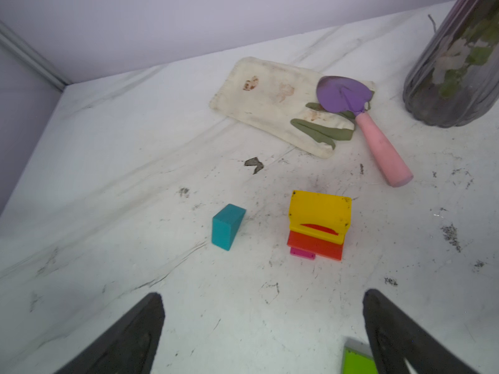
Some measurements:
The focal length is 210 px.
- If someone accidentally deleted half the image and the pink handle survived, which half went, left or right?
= left
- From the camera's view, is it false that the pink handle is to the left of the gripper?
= yes
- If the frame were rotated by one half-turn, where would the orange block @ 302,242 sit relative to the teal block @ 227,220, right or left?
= left
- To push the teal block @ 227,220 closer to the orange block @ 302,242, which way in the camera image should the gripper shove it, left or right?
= right
